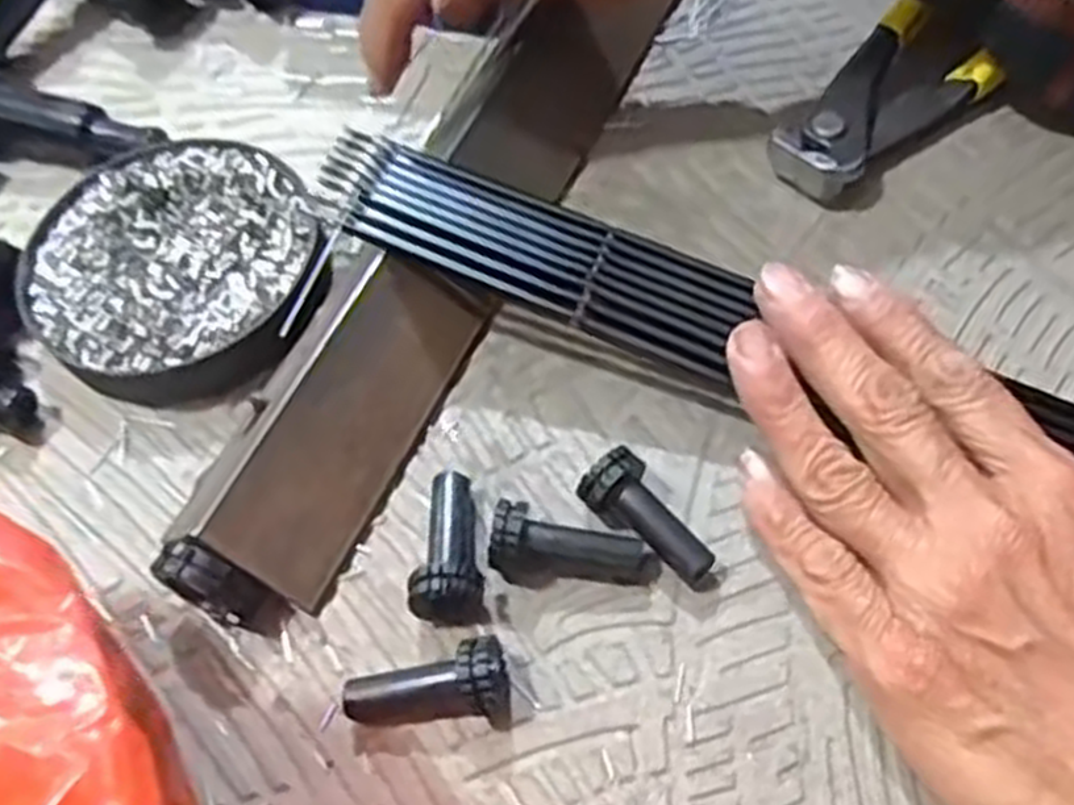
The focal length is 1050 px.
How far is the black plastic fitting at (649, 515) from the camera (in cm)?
26.2
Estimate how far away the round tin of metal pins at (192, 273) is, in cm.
30.7
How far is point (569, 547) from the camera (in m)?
0.252
